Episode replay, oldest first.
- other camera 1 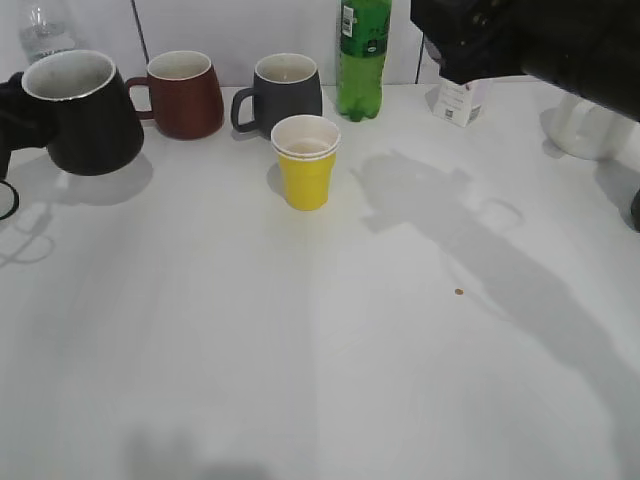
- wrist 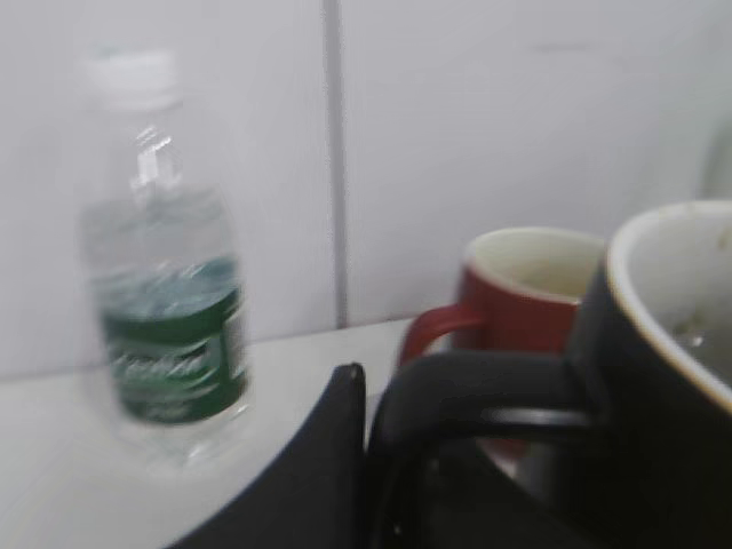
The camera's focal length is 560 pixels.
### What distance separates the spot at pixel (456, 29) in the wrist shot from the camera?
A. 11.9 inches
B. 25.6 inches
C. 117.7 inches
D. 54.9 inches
A. 11.9 inches

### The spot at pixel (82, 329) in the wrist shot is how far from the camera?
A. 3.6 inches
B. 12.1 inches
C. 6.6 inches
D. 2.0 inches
B. 12.1 inches

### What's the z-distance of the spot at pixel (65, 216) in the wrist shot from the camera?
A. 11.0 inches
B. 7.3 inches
A. 11.0 inches

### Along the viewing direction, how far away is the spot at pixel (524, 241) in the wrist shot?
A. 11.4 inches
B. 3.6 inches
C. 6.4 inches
A. 11.4 inches

